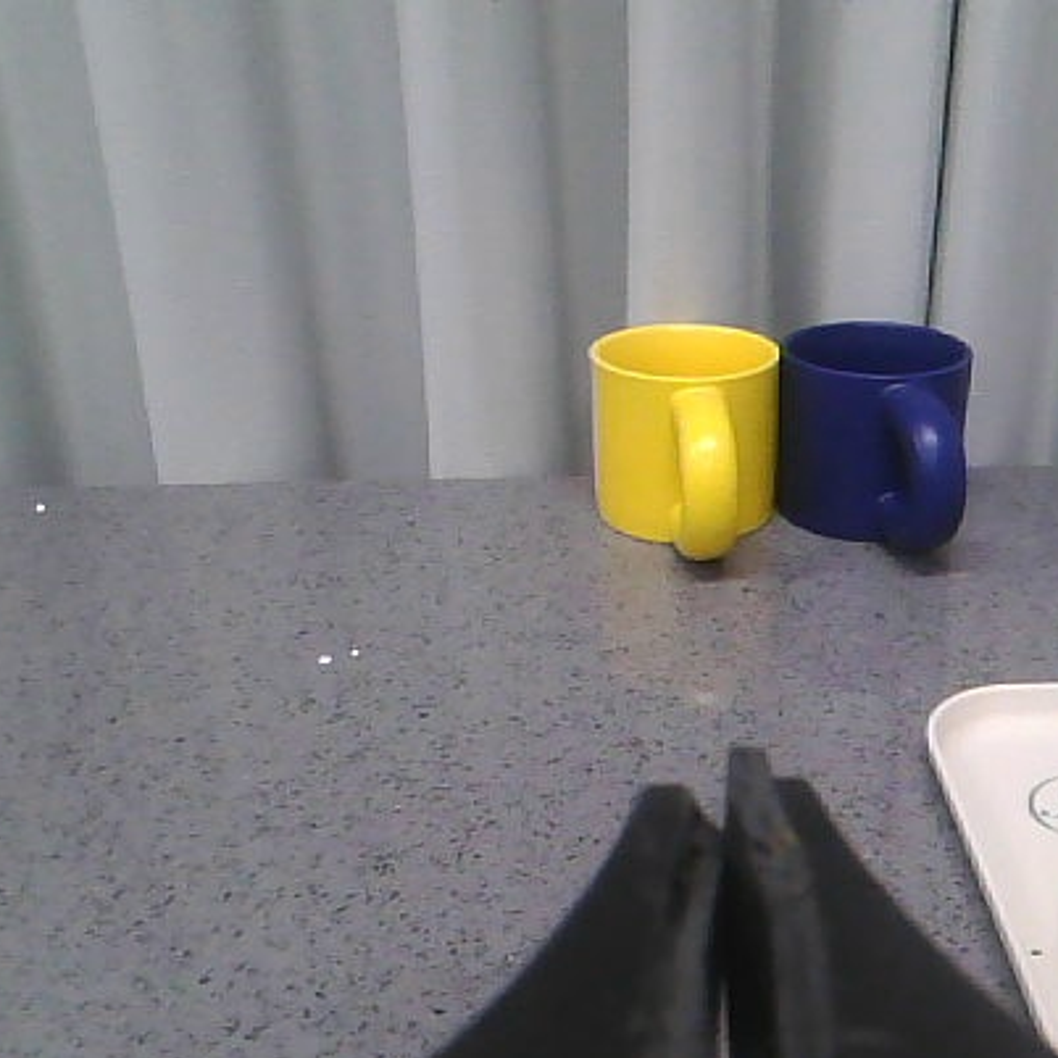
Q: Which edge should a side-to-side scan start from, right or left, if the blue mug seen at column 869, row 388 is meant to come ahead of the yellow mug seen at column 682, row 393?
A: right
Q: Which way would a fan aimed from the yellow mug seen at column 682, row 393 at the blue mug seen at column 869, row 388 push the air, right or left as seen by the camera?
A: right
